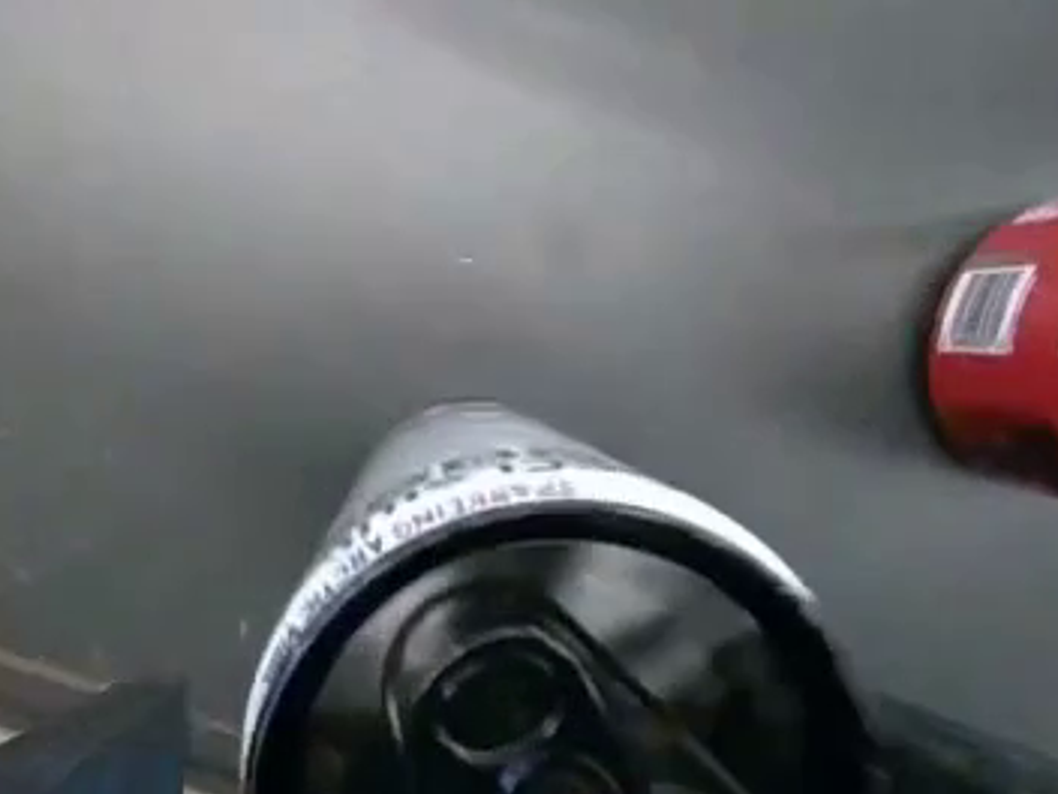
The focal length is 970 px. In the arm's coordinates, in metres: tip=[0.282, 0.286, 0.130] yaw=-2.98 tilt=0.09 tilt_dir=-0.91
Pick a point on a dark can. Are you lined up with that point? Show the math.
Dark can: pixel (551, 735)
Where the gripper would land: (499, 695)
Gap right in the image ≈ 0.002 m
Gap up in the image ≈ 0.008 m, ignoring height (the point only appears below the landing spot because of the viewpoint)
Image right, in the arm's axes = (cos(yaw), sin(yaw)) = (cos(-2.98), sin(-2.98)) = (-0.987, -0.161)
Image up, in the arm's axes = (-sin(yaw), cos(yaw)) = (0.161, -0.987)
Move = gap right × image right + gap up × image up = 0.002 × (-0.987, -0.161) + 0.008 × (0.161, -0.987) = (-0.001, -0.008) m
Target = tip + move = (0.282, 0.286) + (-0.001, -0.008) = (0.281, 0.278) m
Distance to move = √((-0.001)² + (-0.008)²) = 0.008 m
Lined up (within 0.02 m)? 0.008 < 0.02, so yes
